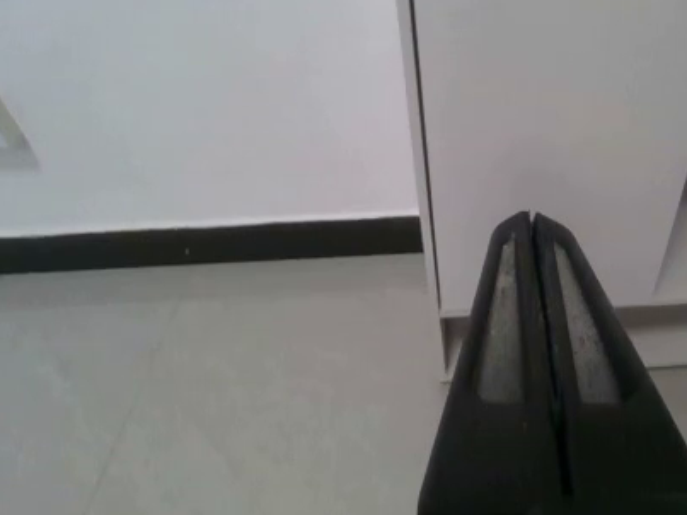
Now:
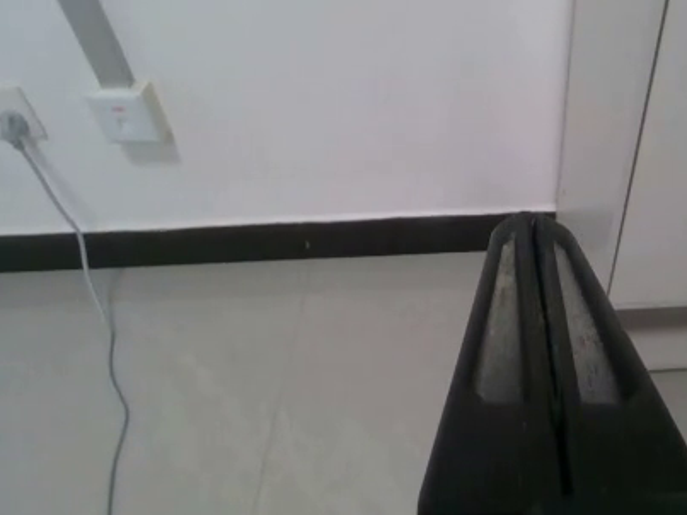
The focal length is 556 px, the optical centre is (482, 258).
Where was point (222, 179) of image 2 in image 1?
[85, 187]
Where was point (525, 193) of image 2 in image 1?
[392, 199]
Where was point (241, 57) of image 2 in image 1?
[82, 64]
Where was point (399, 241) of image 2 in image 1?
[275, 246]
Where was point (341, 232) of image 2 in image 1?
[214, 238]
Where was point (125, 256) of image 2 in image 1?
out of view
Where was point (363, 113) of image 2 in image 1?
[218, 119]
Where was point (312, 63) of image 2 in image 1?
[157, 70]
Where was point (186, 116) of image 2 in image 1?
[36, 124]
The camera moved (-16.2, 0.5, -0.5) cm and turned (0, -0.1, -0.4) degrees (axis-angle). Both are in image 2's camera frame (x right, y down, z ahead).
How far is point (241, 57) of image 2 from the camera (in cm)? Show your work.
Same point in image 1: (82, 64)
Lens distortion: small
Corrected for the turn = (82, 64) rotated by (0, 0.1, 0.4) degrees = (85, 61)
Parallax in x = 85 - 241 = -156 px
Pixels from centre = 85 - 482 = -397 px
Depth = (focal length * move right - pixels from centre * move ahead) / parallax = (556 * (-16.2) - (-397) * (-0.5)) / (-156) = (-9007.2 - 198.5) / (-156) = -9205.7 / (-156) = 59.0 cm
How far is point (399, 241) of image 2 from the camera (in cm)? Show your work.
Same point in image 1: (275, 246)
Lens distortion: small
Corrected for the turn = (275, 246) rotated by (0, 0.1, 0.4) degrees = (276, 245)
Parallax in x = 276 - 399 = -123 px
Pixels from centre = 276 - 482 = -206 px
Depth = (focal length * move right - pixels from centre * move ahead) / parallax = (556 * (-16.2) - (-206) * (-0.5)) / (-123) = (-9007.2 - 103) / (-123) = -9110.2 / (-123) = 74.1 cm
